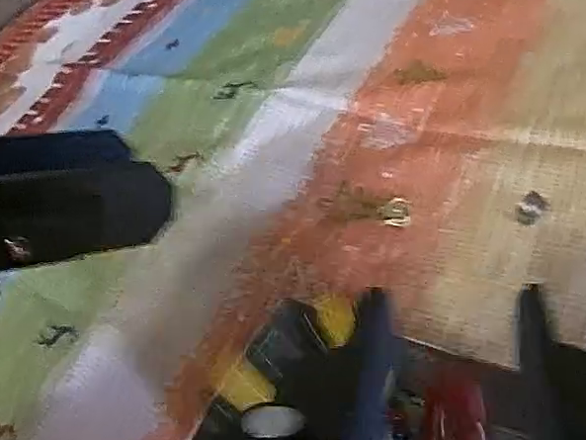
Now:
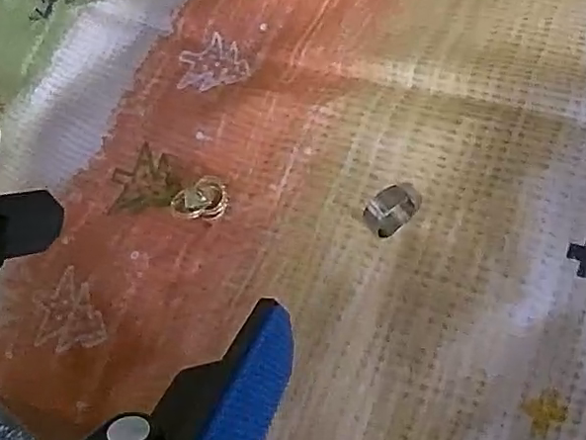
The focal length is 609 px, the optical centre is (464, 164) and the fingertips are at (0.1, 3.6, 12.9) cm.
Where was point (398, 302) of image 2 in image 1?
[540, 260]
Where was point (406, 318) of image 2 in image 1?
[547, 269]
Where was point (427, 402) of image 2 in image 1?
[566, 314]
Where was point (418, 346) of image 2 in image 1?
[556, 283]
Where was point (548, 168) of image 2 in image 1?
out of view
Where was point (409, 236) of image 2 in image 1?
[542, 224]
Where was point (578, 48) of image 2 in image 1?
out of view
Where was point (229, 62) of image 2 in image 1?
[398, 131]
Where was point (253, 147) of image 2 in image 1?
[427, 180]
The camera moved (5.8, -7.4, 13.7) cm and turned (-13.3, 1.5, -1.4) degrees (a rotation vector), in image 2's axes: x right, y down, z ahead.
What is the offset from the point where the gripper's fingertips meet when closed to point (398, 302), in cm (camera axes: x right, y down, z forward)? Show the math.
Same point in image 1: (540, 260)
Lens distortion: small
Without the rotation = (540, 260) rotated by (13.3, -1.5, 1.4) degrees = (523, 119)
Shift in y = 119 - 302 = -183 px
Pixels from centre = 119 - 164 = -45 px
Depth = (focal length · move down - pixels from centre · move ahead) / shift = (609 · (-7.4) - (-45) · 13.7) / (-183) = (-4506.6 - (-616.5)) / (-183) = -3890.1 / (-183) = 21.3 cm
Right of the camera = (x - centre x) · depth / focal length = (398 - 464) · 21.3 / 609 = -2.3 cm
Down from the camera = (y - centre y) · depth / focal length = (302 - 164) · 21.3 / 609 = 4.8 cm
From the fingertips = (right, down, depth) - fingertips = (-2.3, 4.8, 21.3) - (0.1, 3.6, 12.9) = (-2.4, 1.2, 8.4) cm
Would closing now pinch that exact spot? no
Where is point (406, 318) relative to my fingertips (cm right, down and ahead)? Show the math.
Same point in image 1: (547, 269)
Lens distortion: small
Without the rotation = (547, 269) rotated by (13.3, -1.5, 1.4) degrees = (529, 128)
Shift in y = 128 - 318 = -190 px
Pixels from centre = 128 - 164 = -36 px
Depth = (focal length · move down - pixels from centre · move ahead) / shift = (609 · (-7.4) - (-36) · 13.7) / (-190) = (-4506.6 - (-493.2)) / (-190) = -4013.4 / (-190) = 21.1 cm
Right of the camera = (x - centre x) · depth / focal length = (406 - 464) · 21.1 / 609 = -2.0 cm
Down from the camera = (y - centre y) · depth / focal length = (318 - 164) · 21.1 / 609 = 5.3 cm
From the fingertips = (right, down, depth) - fingertips = (-2.0, 5.3, 21.1) - (0.1, 3.6, 12.9) = (-2.1, 1.7, 8.2) cm
Would closing now pinch that exact spot? no
